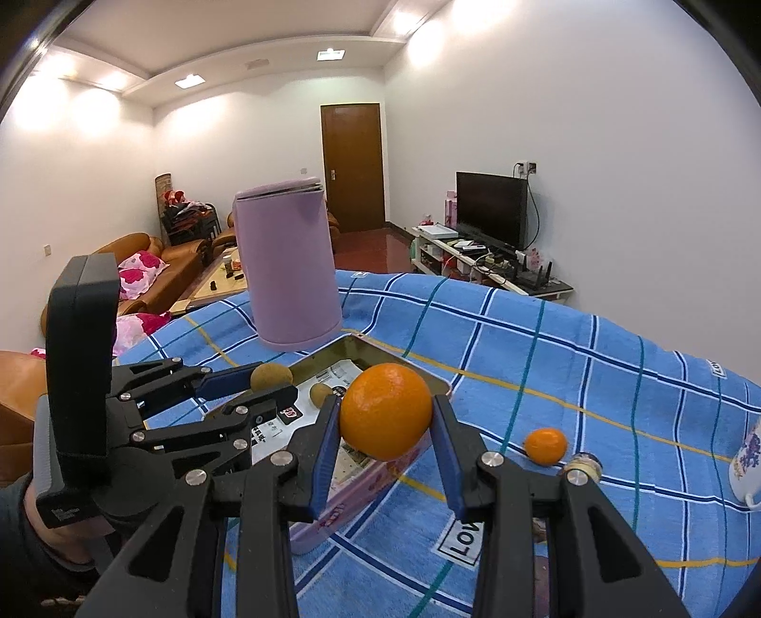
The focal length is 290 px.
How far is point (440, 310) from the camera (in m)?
0.399
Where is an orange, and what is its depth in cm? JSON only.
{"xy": [386, 406], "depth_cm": 10.3}
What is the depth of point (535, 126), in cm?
125.8
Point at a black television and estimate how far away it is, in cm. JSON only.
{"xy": [492, 205], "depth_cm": 170.2}
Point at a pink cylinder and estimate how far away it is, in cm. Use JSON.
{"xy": [281, 219], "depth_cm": 31.5}
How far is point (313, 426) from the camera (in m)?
0.093
